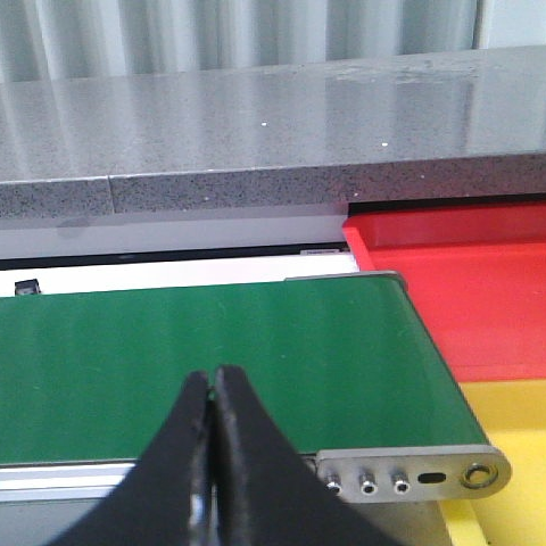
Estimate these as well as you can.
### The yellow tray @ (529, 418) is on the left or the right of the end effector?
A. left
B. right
B

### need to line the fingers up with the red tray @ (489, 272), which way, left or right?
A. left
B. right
B

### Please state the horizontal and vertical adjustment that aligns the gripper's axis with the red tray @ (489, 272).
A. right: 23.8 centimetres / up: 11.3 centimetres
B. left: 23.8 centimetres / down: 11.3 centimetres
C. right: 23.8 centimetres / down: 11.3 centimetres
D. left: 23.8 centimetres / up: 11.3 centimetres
C

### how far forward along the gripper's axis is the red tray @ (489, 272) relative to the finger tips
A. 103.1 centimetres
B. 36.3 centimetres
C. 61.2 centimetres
B

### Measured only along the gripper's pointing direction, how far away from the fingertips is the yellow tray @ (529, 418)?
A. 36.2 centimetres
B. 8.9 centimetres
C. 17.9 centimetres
C

